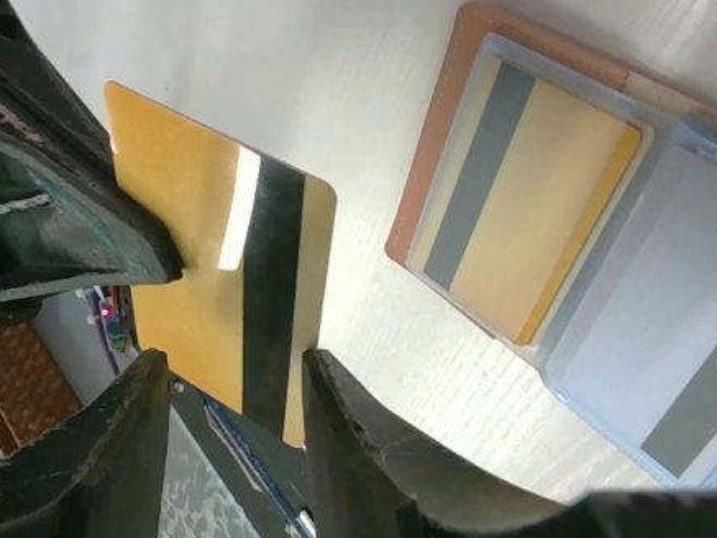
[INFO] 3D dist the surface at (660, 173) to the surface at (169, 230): 13.1 cm
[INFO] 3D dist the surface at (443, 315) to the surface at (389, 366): 4.7 cm
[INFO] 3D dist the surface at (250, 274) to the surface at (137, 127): 3.8 cm
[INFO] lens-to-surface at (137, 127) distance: 14.0 cm
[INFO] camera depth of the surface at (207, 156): 13.3 cm
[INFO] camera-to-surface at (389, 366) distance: 32.8 cm
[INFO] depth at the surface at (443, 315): 29.3 cm
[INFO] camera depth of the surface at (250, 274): 14.5 cm
